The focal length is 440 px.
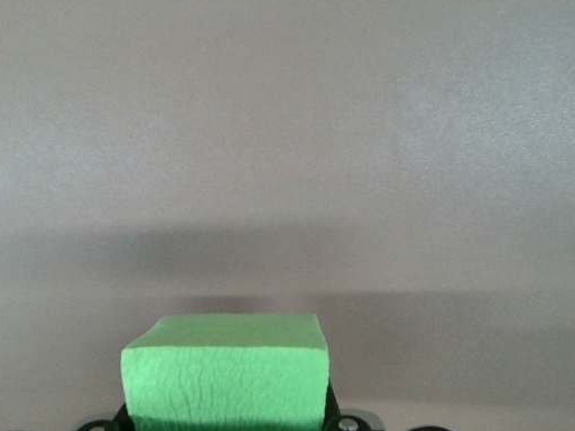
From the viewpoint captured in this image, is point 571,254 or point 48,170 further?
point 48,170

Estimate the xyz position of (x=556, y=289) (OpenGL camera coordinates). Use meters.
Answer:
(0.139, -0.039, -0.230)

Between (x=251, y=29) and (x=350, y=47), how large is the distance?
5.6cm

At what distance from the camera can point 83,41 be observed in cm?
25.7

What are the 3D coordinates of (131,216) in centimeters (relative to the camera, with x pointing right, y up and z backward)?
(-9.5, -0.1, -25.9)

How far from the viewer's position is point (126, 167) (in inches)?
10.16

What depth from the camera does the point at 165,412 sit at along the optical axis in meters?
0.117

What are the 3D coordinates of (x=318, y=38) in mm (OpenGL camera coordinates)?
(17, 96, -239)

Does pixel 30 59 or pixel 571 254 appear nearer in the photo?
pixel 571 254

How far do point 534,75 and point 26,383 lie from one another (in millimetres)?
354

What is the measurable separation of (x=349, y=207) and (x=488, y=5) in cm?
12.4

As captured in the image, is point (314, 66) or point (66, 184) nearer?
point (314, 66)

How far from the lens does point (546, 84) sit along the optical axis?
0.739 ft

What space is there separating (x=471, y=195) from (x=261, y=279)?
123 millimetres

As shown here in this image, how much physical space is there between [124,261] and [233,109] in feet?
0.373

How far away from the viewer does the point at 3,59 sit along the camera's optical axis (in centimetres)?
26.5

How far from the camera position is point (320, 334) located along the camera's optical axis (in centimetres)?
13.3

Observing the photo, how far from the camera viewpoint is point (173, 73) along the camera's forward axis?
0.823 feet

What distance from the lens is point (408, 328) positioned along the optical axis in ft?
0.791

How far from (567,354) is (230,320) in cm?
19.0

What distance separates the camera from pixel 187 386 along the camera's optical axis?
11.6 cm
